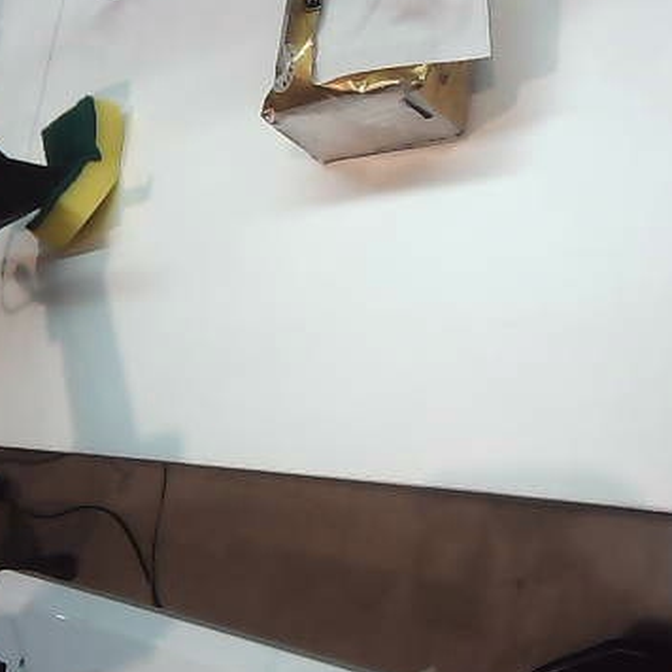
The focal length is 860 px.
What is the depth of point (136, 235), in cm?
60.4
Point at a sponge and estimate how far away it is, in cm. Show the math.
Pixel: (85, 174)
Opposite edges: (66, 248), (90, 97)
Apparent size = √((90 − 66)² + (248 − 97)²) = 153 px
Actual size ≈ 11.4 cm
Depth = focal length × actual size ÷ apparent size = 860 × 11.4 ÷ 153 = 64.1 cm
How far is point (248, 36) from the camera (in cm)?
57.3
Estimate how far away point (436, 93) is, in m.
0.41
